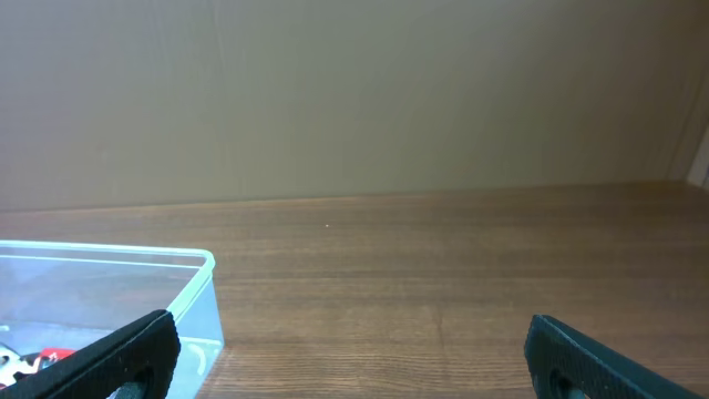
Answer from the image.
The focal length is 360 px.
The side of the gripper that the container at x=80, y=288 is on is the left.
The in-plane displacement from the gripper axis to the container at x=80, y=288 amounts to 28 centimeters to the left and 16 centimeters down.
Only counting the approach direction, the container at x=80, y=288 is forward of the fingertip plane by 22 centimeters.
